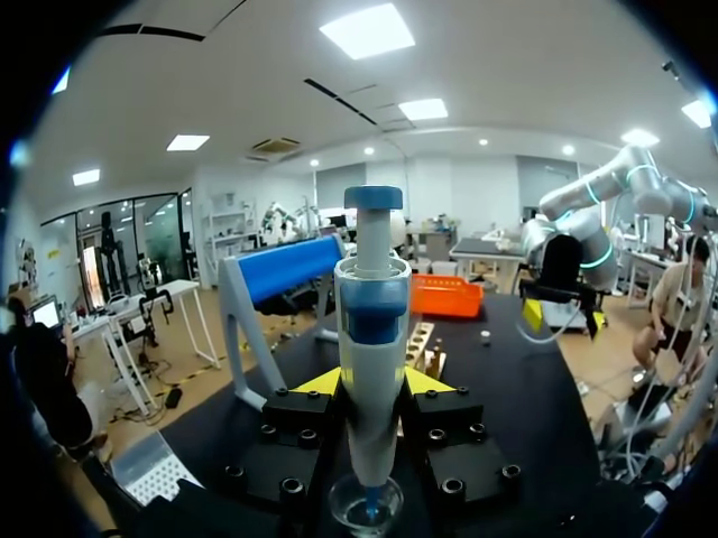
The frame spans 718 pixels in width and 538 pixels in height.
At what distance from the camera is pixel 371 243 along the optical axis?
0.224 feet

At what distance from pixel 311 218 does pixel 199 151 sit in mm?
2518

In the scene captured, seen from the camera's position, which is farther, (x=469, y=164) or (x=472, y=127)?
(x=469, y=164)

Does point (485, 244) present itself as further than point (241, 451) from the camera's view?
Yes

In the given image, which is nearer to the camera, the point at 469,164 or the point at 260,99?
the point at 260,99

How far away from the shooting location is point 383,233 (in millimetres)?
68

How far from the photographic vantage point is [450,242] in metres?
4.08

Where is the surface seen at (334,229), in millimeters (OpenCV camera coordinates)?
(-411, -594, 2730)

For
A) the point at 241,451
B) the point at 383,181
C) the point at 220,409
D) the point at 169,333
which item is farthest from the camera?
the point at 383,181

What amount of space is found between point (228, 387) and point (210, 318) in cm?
294.0

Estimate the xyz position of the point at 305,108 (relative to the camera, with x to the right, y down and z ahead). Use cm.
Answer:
(-84.6, -226.2, 245.4)

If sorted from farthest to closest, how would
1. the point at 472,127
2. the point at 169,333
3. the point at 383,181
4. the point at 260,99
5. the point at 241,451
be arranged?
the point at 383,181, the point at 472,127, the point at 169,333, the point at 260,99, the point at 241,451

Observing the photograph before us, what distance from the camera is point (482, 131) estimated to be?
10.272 feet

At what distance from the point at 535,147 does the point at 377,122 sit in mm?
3208

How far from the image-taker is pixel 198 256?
394.1cm

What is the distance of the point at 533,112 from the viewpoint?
2.14 meters

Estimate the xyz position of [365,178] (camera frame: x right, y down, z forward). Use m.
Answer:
(-0.127, -2.621, 5.786)

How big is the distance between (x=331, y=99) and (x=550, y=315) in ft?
11.66

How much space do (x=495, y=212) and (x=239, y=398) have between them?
5.60 m

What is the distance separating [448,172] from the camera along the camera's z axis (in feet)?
15.83

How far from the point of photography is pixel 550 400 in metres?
0.30

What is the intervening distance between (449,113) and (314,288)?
10.399 ft

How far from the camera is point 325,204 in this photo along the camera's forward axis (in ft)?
21.05
